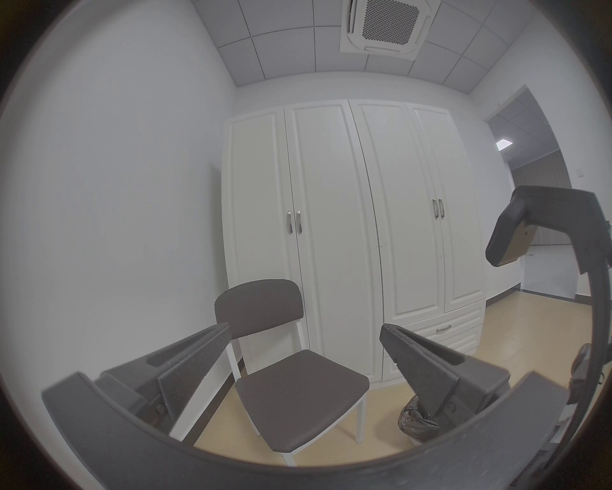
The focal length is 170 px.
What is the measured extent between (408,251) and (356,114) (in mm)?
833

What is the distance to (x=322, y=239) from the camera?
0.797 metres

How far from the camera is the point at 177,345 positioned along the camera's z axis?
0.055 m

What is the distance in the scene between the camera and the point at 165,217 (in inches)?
25.42

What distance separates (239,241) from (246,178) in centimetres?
34.7

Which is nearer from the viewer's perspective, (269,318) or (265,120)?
(269,318)

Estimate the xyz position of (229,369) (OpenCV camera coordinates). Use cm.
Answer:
(-53.5, 87.7, 93.3)

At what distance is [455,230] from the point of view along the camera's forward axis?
746 millimetres

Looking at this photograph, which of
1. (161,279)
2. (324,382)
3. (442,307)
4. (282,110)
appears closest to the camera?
(324,382)

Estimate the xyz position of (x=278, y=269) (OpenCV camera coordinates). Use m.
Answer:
(-0.132, 0.118, 0.809)

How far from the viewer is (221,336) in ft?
0.262

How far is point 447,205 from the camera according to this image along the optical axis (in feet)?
2.463

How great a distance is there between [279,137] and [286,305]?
2.878 feet

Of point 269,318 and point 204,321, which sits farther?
point 204,321

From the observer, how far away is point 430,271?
0.756m

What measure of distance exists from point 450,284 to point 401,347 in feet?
3.449

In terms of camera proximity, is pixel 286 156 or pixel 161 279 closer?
pixel 161 279

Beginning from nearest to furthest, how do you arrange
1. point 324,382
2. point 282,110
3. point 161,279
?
1. point 324,382
2. point 161,279
3. point 282,110

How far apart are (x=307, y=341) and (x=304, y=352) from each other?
0.105 meters

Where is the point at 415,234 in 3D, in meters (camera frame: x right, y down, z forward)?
(0.574, -0.055, 0.765)

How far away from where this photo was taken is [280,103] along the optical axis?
1392 millimetres

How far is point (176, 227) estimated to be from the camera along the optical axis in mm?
716

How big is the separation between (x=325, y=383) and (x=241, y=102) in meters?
2.446
